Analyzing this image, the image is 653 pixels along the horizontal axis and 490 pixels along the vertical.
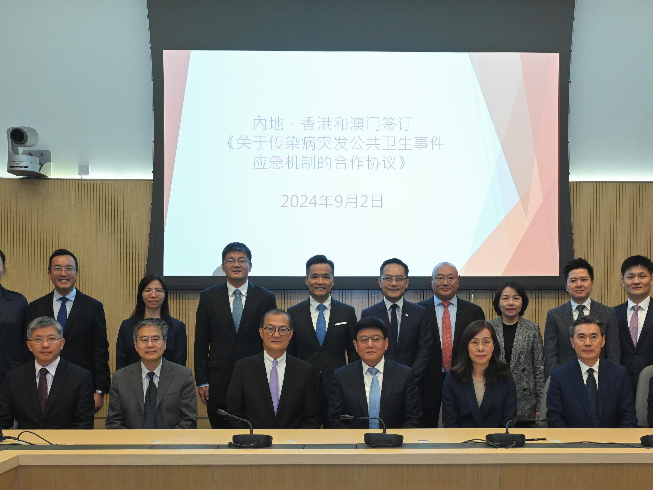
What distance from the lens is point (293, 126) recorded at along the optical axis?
14.7ft

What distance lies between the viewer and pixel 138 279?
4.54m

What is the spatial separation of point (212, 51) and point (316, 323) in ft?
7.49

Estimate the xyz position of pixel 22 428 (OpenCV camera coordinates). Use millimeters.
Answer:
(-1369, 828, 2881)

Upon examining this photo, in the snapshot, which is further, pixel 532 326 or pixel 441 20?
pixel 441 20

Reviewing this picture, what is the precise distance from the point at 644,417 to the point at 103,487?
2.36m

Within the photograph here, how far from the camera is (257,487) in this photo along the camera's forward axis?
211cm

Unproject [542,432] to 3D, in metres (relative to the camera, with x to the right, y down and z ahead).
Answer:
(0.85, 0.73, 2.40)

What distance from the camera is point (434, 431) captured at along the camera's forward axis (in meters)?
2.49

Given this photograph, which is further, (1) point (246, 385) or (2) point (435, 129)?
(2) point (435, 129)

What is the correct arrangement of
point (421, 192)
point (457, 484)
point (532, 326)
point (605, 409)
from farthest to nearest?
point (421, 192) > point (532, 326) > point (605, 409) > point (457, 484)

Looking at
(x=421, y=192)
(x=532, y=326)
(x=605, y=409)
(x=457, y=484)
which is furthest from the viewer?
(x=421, y=192)

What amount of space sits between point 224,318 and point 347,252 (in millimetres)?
1242

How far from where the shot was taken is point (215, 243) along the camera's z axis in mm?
4418

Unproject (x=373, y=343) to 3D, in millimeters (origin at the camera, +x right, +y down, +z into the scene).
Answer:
(213, 447, 2807)

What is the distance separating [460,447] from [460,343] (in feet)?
3.96

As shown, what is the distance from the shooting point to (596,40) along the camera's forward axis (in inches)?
179

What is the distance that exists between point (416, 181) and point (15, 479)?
10.1 ft

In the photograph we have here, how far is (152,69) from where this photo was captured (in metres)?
4.51

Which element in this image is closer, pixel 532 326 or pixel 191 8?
pixel 532 326

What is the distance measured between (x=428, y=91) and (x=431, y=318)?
185 centimetres

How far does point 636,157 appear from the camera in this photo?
4548mm

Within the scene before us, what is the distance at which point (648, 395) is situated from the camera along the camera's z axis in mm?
2797
